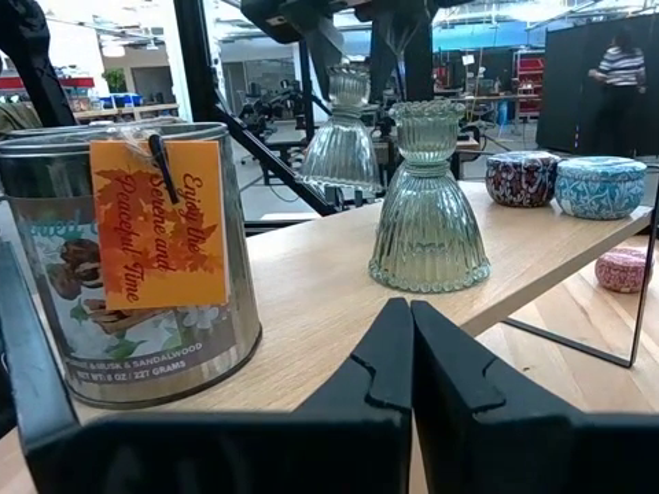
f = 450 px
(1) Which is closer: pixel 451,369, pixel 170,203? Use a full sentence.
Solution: Comparing how far pixel 451,369 and pixel 170,203 are from the camera, the nearer is pixel 451,369.
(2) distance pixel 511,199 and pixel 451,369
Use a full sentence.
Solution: As the crow flies, pixel 511,199 to pixel 451,369 is 34.2 centimeters.
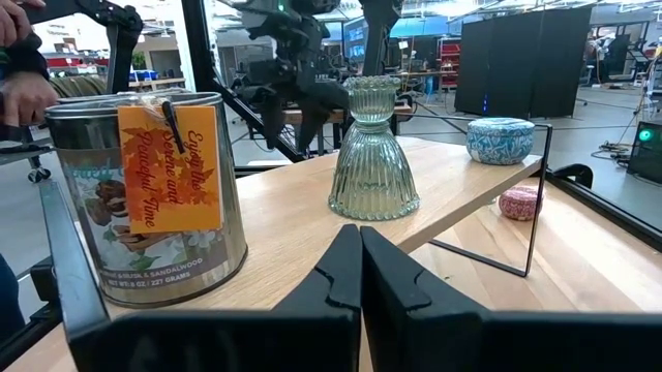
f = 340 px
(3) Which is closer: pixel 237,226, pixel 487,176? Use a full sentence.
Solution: Comparing how far pixel 237,226 and pixel 487,176 are from the camera, the nearer is pixel 237,226.
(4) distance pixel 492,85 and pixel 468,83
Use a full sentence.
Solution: As the crow flies, pixel 492,85 to pixel 468,83 is 31.7 centimeters.
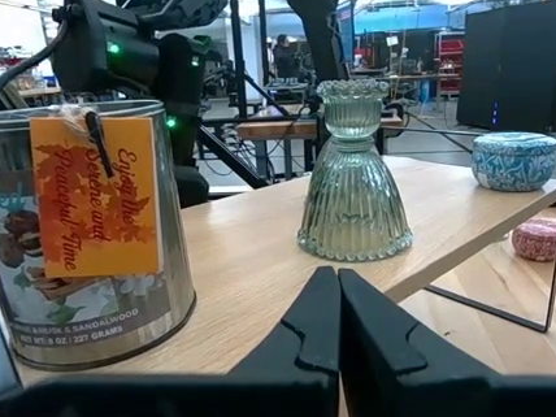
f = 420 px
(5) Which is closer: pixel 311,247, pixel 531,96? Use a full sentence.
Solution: Comparing how far pixel 311,247 and pixel 531,96 are from the camera, the nearer is pixel 311,247.
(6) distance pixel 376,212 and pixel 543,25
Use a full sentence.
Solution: As the crow flies, pixel 376,212 to pixel 543,25 is 509.9 centimeters.
